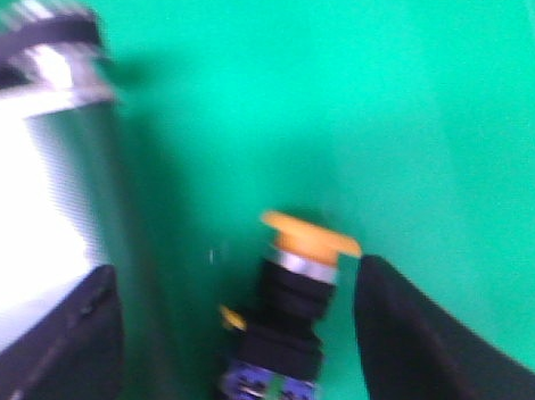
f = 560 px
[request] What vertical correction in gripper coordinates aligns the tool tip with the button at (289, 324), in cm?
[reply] down 5.9
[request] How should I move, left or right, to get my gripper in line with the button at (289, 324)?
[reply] right
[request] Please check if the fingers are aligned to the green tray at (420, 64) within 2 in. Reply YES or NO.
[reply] NO.
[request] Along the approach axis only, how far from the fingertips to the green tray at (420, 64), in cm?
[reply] 15.4
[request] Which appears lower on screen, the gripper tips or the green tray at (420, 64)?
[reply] The gripper tips.
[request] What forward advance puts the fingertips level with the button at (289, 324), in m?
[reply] 0.071
